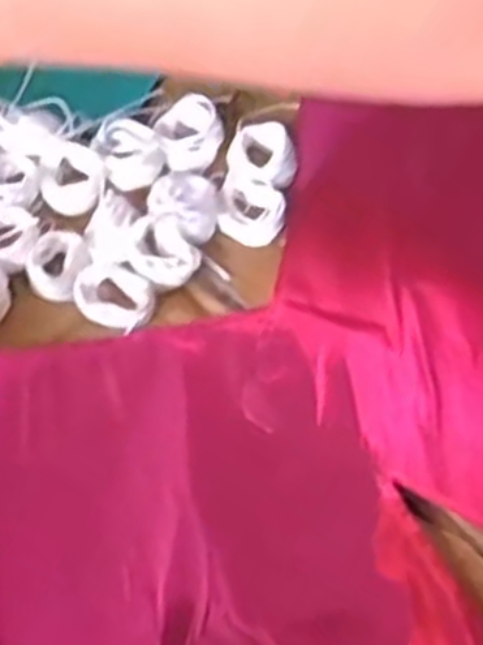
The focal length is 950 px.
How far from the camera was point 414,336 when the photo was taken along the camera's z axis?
0.394m

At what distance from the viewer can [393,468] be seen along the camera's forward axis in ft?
1.227

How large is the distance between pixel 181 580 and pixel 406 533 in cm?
9.0

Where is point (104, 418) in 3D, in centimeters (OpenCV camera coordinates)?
(-5.4, 3.8, 37.5)

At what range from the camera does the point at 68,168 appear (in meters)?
0.414

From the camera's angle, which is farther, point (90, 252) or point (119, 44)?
point (90, 252)

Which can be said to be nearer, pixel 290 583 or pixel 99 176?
pixel 290 583

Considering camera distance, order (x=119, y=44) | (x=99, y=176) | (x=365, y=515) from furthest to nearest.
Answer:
(x=99, y=176) > (x=365, y=515) > (x=119, y=44)

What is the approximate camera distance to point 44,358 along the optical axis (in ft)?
1.255

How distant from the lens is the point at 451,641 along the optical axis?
0.353 meters

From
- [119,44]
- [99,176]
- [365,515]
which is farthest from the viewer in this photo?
[99,176]

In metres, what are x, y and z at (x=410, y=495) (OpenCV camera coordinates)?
(0.067, 0.069, 0.373)

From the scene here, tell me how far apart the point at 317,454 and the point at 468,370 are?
0.074 meters

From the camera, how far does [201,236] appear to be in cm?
39.6

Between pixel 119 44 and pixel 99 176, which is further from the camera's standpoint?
pixel 99 176

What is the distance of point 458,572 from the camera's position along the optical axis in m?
0.365

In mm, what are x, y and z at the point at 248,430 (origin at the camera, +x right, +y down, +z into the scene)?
(3, 43, 374)

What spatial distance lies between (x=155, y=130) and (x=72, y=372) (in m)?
0.113

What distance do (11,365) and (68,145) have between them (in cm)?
9.8

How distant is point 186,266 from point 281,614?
0.470 ft

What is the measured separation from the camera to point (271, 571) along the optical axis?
359 mm

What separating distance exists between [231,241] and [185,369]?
2.34 inches

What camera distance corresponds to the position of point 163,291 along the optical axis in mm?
394
